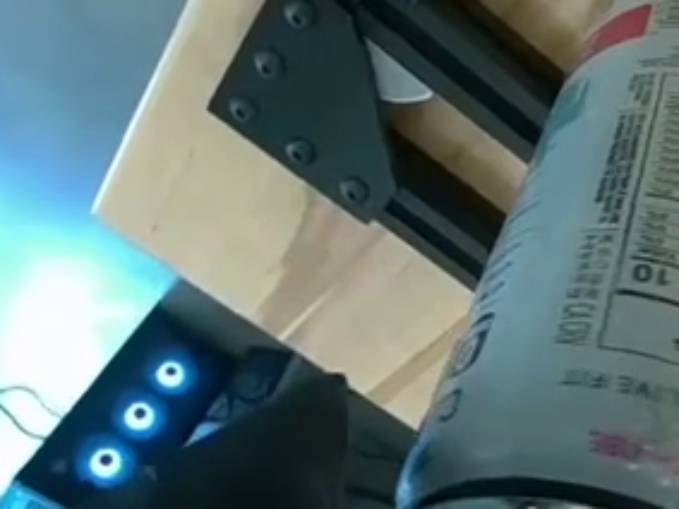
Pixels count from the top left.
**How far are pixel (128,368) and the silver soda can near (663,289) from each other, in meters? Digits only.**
1.892

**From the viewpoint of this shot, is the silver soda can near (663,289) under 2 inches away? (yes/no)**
No.

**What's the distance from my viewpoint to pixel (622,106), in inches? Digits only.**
5.4

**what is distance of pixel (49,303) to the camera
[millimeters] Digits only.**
2252

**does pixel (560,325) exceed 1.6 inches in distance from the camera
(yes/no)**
Yes.

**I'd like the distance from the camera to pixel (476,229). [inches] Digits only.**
10.0

